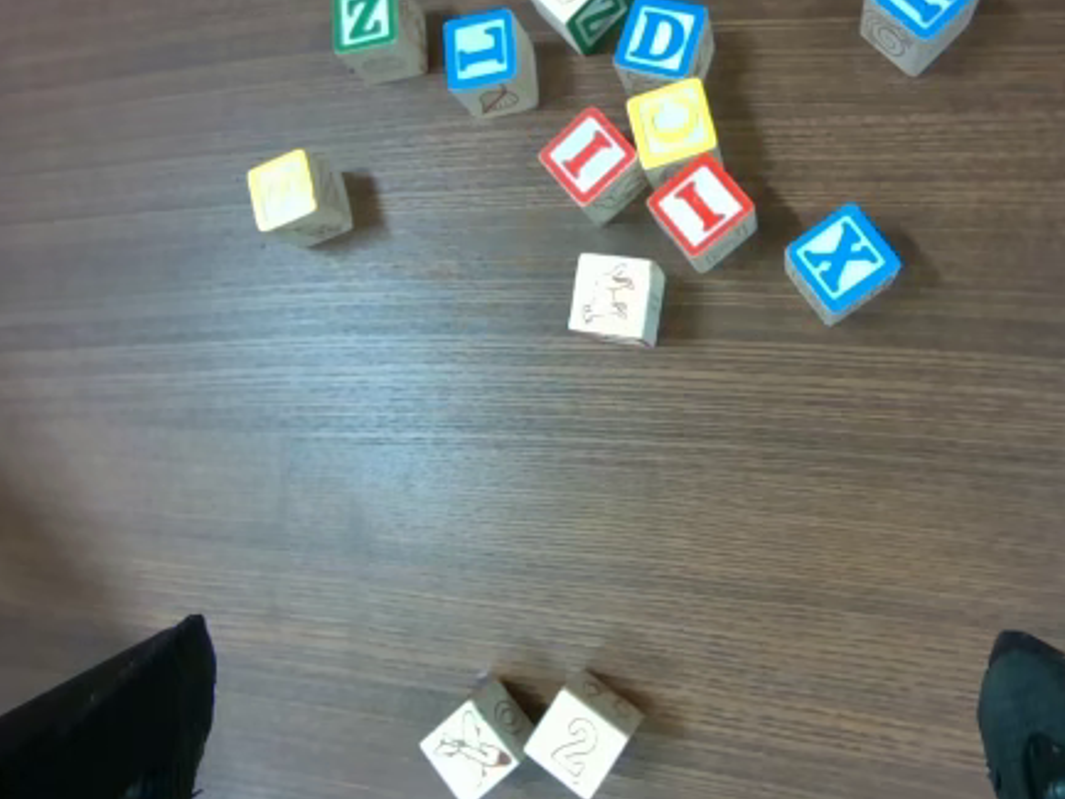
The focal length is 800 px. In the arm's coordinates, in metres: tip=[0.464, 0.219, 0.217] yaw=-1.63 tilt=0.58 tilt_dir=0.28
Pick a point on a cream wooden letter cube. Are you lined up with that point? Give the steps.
Cream wooden letter cube: at (591, 721)
Going straight down, the gripper lands at: (723, 529)
Error right in the picture ≈ -0.046 m
Error up in the picture ≈ -0.069 m
Picture right, in the arm's axes = (cos(yaw), sin(yaw)) = (cos(-1.63), sin(-1.63)) = (-0.059, -0.998)
Picture up, in the arm's axes = (-sin(yaw), cos(yaw)) = (0.998, -0.059)
Move = error right × picture right + error up × picture up = -0.046 × (-0.059, -0.998) + (-0.069) × (0.998, -0.059) = (-0.066, 0.050) m
Goal = tip + move = (0.464, 0.219) + (-0.066, 0.050) = (0.398, 0.269) m
Length of the move = √((-0.066)² + 0.050²) = 0.083 m
Lined up (within 0.02 m)? 0.083 ≥ 0.02, so no
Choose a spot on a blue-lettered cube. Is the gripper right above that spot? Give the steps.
Blue-lettered cube: at (918, 8)
Going straight down, the gripper lands at: (723, 529)
Error right in the picture ≈ 0.074 m
Error up in the picture ≈ 0.187 m
Picture right, in the arm's axes = (cos(yaw), sin(yaw)) = (cos(-1.63), sin(-1.63)) = (-0.059, -0.998)
Picture up, in the arm's axes = (-sin(yaw), cos(yaw)) = (0.998, -0.059)
Move = error right × picture right + error up × picture up = 0.074 × (-0.059, -0.998) + 0.187 × (0.998, -0.059) = (0.182, -0.085) m
Goal = tip + move = (0.464, 0.219) + (0.182, -0.085) = (0.646, 0.134) m
Length of the move = √(0.182² + (-0.085)²) = 0.201 m
Lined up (within 0.02 m)? 0.201 ≥ 0.02, so no
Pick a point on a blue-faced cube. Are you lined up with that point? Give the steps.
Blue-faced cube: at (842, 264)
Going straight down, the gripper lands at: (723, 529)
Error right in the picture ≈ 0.045 m
Error up in the picture ≈ 0.096 m
Picture right, in the arm's axes = (cos(yaw), sin(yaw)) = (cos(-1.63), sin(-1.63)) = (-0.059, -0.998)
Picture up, in the arm's axes = (-sin(yaw), cos(yaw)) = (0.998, -0.059)
Move = error right × picture right + error up × picture up = 0.045 × (-0.059, -0.998) + 0.096 × (0.998, -0.059) = (0.093, -0.051) m
Goal = tip + move = (0.464, 0.219) + (0.093, -0.051) = (0.557, 0.168) m
Length of the move = √(0.093² + (-0.051)²) = 0.106 m
Lined up (within 0.02 m)? 0.106 ≥ 0.02, so no
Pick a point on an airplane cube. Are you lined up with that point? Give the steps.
Airplane cube: at (493, 72)
Going straight down, the gripper lands at: (723, 529)
Error right in the picture ≈ -0.087 m
Error up in the picture ≈ 0.181 m
Picture right, in the arm's axes = (cos(yaw), sin(yaw)) = (cos(-1.63), sin(-1.63)) = (-0.059, -0.998)
Picture up, in the arm's axes = (-sin(yaw), cos(yaw)) = (0.998, -0.059)
Move = error right × picture right + error up × picture up = -0.087 × (-0.059, -0.998) + 0.181 × (0.998, -0.059) = (0.186, 0.076) m
Goal = tip + move = (0.464, 0.219) + (0.186, 0.076) = (0.650, 0.295) m
Length of the move = √(0.186² + 0.076²) = 0.201 m
Lined up (within 0.02 m)? 0.201 ≥ 0.02, so no
